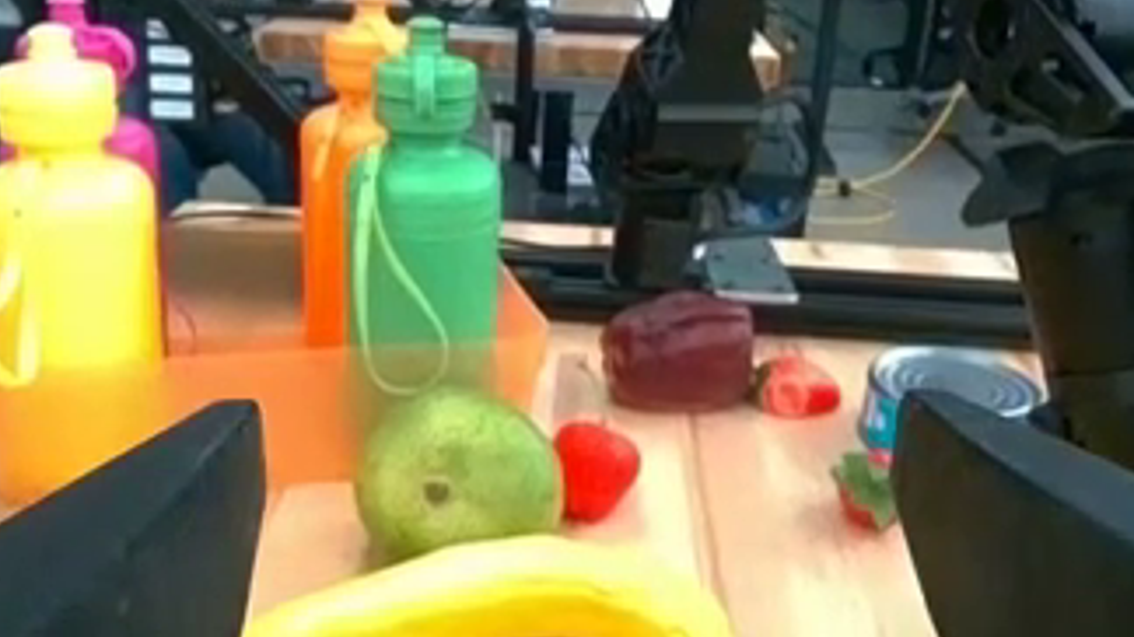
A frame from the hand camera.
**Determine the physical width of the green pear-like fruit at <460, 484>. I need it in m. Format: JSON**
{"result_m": 0.08}

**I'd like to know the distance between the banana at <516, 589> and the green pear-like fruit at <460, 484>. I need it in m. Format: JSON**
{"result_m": 0.04}

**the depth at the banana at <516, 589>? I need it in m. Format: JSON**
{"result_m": 0.40}

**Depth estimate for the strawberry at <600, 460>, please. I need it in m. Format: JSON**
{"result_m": 0.49}

